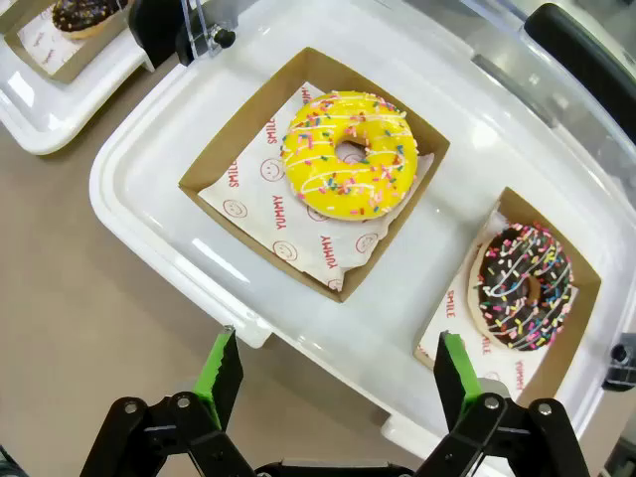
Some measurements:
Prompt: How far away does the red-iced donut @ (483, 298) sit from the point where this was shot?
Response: There isn't a red-iced donut in this view.

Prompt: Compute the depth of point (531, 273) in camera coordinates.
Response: About 9.1 in from the camera.

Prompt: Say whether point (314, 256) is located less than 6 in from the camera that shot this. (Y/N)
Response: N

